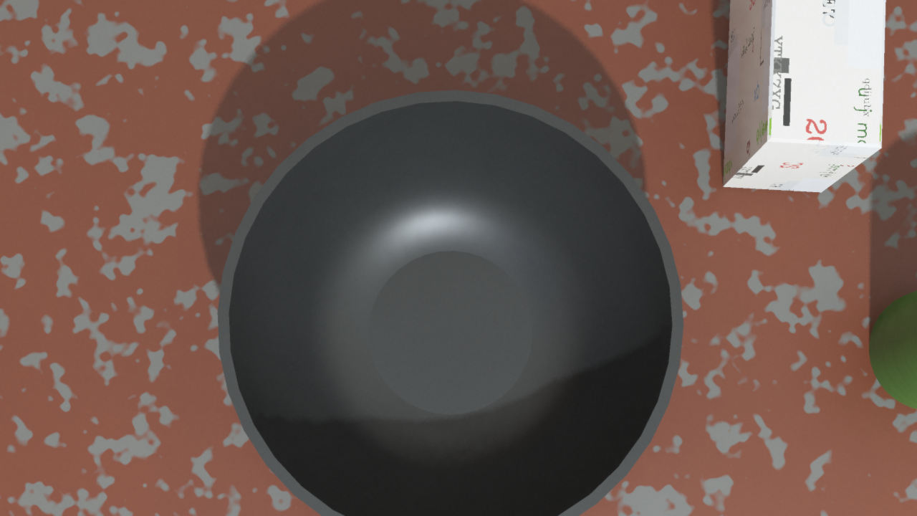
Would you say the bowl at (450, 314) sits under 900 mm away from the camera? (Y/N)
Y.
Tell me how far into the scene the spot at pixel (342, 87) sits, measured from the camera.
520 mm.
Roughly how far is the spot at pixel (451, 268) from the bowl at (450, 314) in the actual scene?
13 mm.
